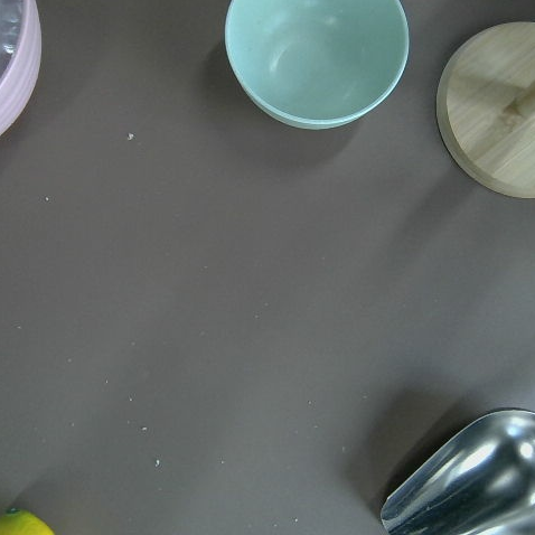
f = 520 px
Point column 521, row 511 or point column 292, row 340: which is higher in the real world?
Point column 521, row 511 is higher.
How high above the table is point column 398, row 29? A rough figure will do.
Its height is 5 cm.
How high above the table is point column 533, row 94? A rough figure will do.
It's 4 cm up.
